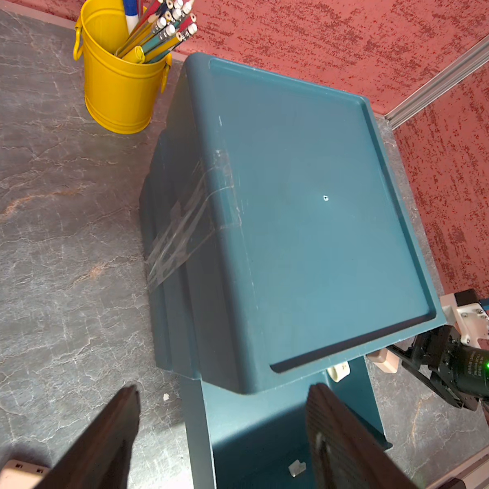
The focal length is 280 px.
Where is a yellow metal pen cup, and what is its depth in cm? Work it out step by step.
Location: (121, 84)
Edge pixels: (84, 67), (170, 67)
Span in the image = 170 - 84 = 86 px
True span ≈ 10.0 cm
Depth = focal length * true span / span in the image = 280 * 10.0 / 86 = 32.6 cm
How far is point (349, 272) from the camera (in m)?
0.194
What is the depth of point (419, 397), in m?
0.497
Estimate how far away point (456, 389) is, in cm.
35.6
